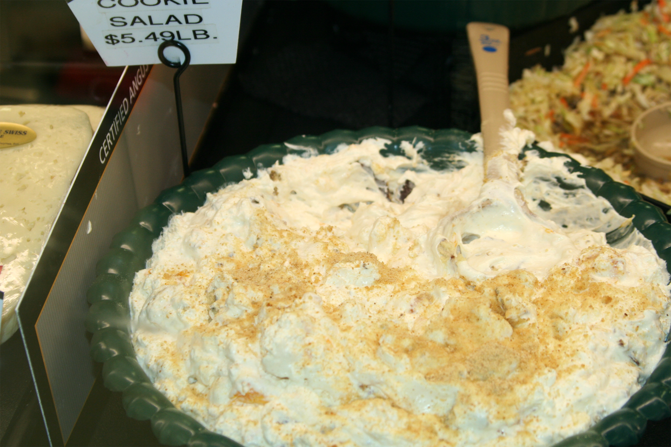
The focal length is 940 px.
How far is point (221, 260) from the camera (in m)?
0.76
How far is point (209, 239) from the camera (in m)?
0.78
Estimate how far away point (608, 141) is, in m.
1.06
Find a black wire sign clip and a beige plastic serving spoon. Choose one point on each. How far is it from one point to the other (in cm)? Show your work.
Black wire sign clip: at (178, 92), depth ≈ 86.9 cm
Beige plastic serving spoon: at (490, 83), depth ≈ 94.1 cm
Offset in the image plane ≈ 30.0 cm
Depth offset = 94.1 − 86.9 = 7.2 cm
Distance = √(offset in the image plane² + depth offset²) = √(30.0² + 7.2²) = 30.9 cm
